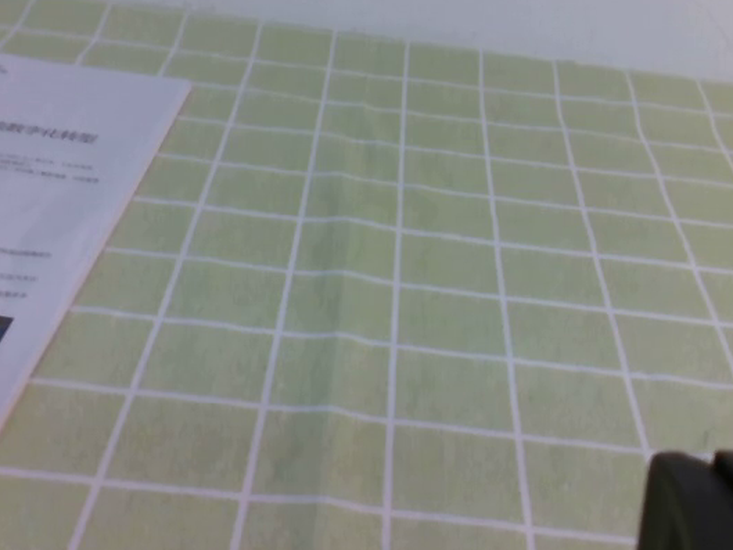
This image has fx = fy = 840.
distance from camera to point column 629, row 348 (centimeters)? The depth of point column 629, row 348 is 36.6 cm.
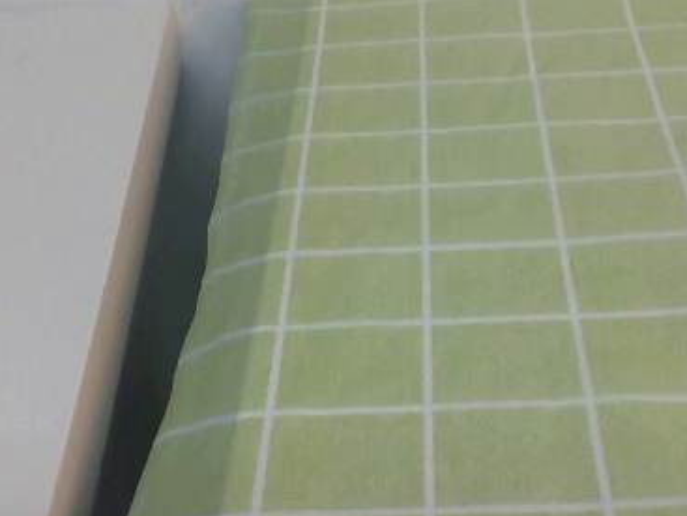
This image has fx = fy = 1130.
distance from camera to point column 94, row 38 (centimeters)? The depth of point column 94, row 38 is 57.8 cm.
